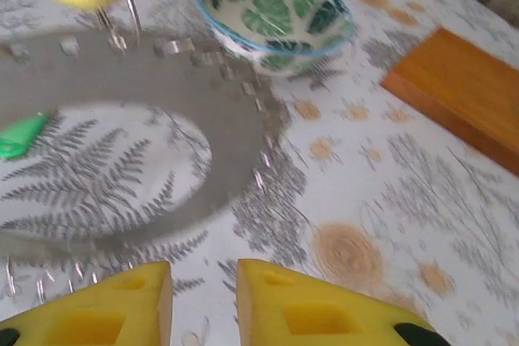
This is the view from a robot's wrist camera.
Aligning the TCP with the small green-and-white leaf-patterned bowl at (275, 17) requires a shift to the right.
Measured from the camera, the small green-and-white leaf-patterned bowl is 36.6 cm away.
